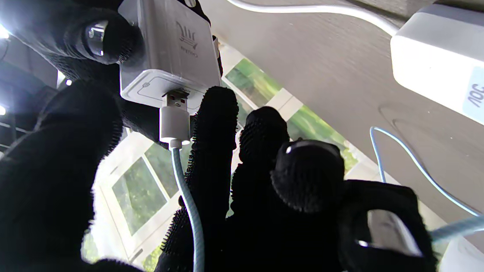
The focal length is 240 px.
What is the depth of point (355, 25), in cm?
20.5
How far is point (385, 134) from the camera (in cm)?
32.5
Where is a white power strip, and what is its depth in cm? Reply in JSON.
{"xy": [464, 78], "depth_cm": 11.6}
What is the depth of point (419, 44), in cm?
12.4
